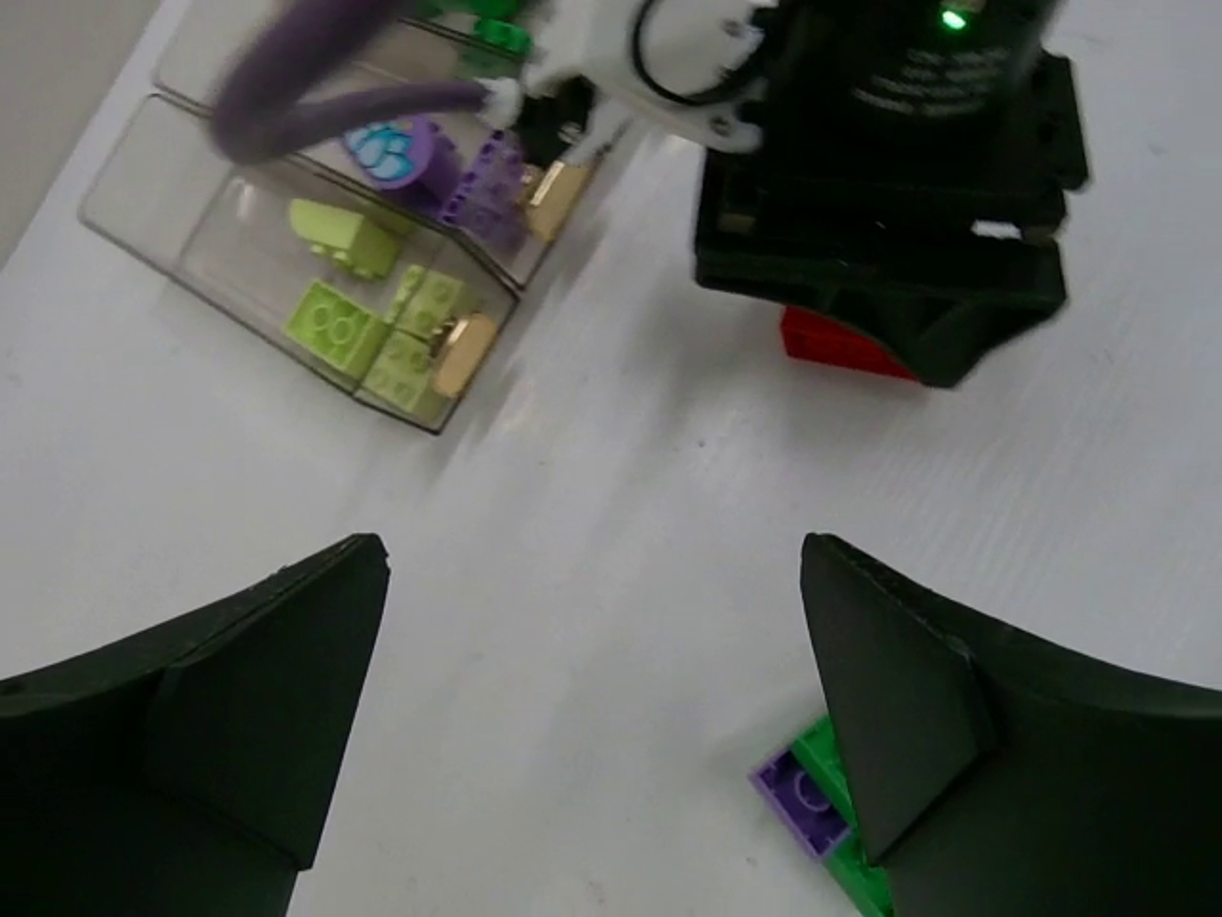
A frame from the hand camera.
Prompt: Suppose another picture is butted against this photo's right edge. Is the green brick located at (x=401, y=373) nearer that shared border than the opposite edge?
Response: No

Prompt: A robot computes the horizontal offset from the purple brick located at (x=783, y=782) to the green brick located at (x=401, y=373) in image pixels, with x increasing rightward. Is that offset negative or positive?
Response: Negative

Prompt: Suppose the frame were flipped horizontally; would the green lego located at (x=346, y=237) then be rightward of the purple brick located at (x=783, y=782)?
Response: Yes

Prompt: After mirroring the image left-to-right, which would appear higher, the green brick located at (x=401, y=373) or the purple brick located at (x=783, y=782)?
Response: The green brick

